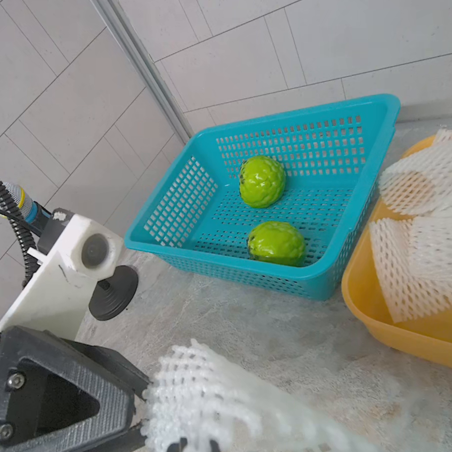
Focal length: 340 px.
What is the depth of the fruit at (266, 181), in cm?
52.9
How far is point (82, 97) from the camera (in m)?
0.698
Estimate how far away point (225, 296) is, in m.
0.515
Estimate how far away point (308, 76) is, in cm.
57.4
